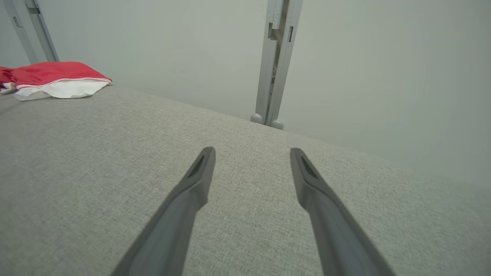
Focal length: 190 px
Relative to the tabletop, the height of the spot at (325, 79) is 30 mm.
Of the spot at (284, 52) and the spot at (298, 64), the spot at (298, 64) is lower.
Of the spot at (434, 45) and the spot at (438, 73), the spot at (434, 45) is higher.
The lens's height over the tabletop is 144 mm.
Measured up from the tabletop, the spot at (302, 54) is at 81 mm.
